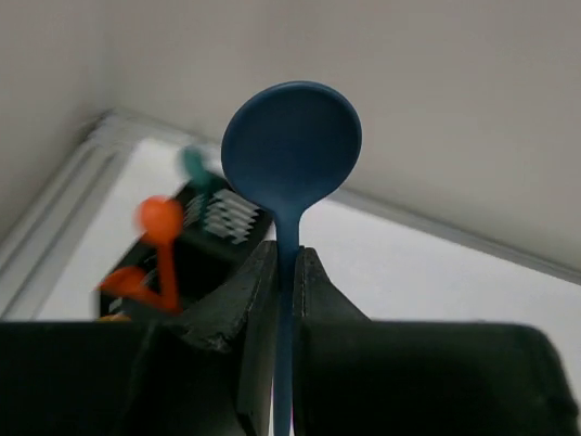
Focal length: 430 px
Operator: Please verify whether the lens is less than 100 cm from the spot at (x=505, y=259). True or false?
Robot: true
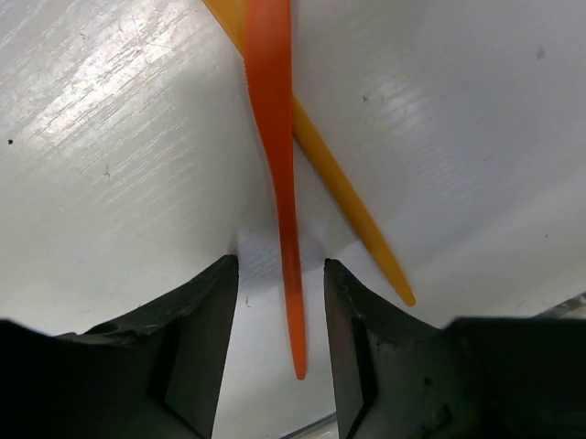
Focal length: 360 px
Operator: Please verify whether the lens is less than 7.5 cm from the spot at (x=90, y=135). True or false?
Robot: false
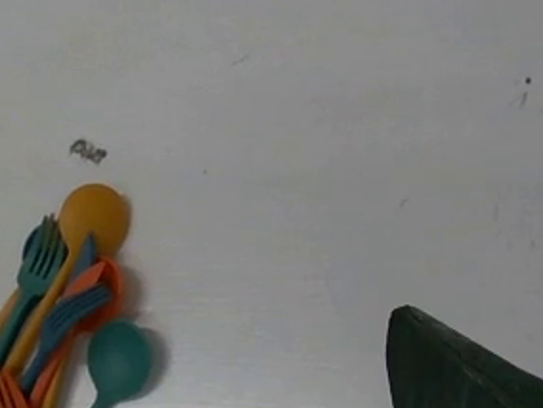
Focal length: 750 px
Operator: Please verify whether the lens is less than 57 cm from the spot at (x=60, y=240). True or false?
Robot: true
